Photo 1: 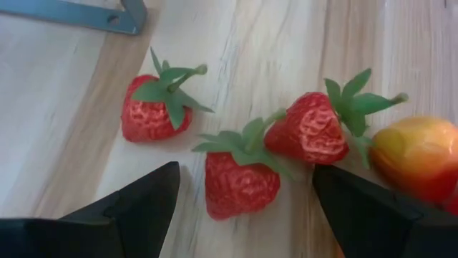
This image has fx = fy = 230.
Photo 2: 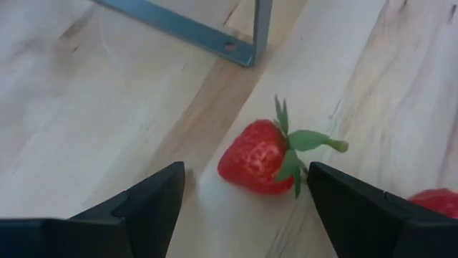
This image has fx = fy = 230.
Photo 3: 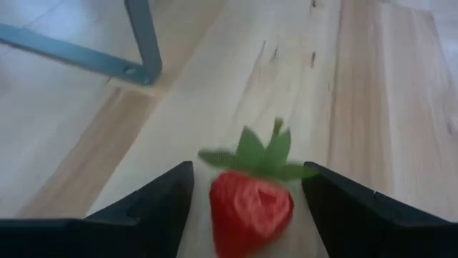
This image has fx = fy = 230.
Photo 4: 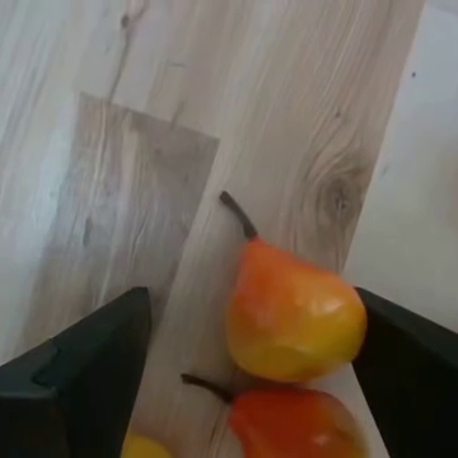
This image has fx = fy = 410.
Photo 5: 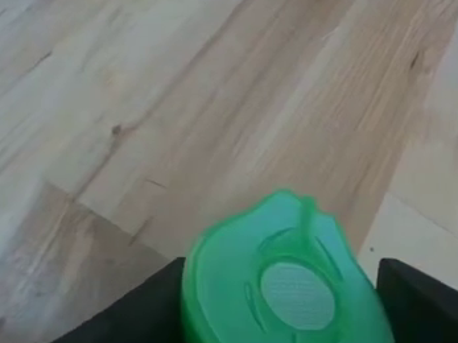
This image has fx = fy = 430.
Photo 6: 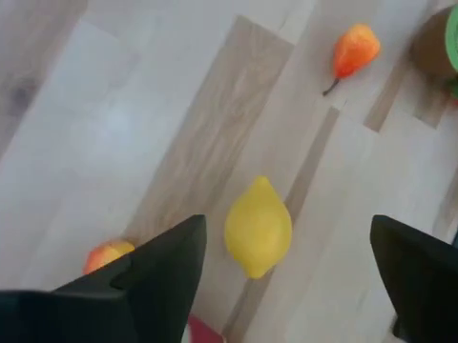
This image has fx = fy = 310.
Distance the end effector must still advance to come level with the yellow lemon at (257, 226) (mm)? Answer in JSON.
{"answer_mm": 67}
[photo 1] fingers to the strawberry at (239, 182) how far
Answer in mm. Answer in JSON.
{"answer_mm": 25}
